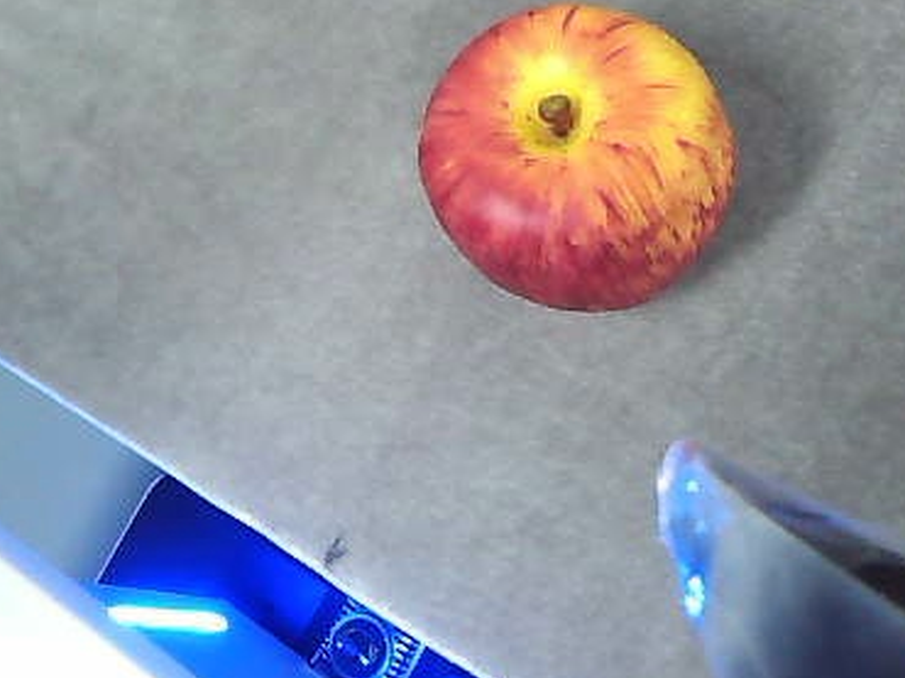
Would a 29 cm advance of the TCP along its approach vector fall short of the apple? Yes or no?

no

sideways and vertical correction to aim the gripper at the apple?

6.5 cm to the right, 0.9 cm up

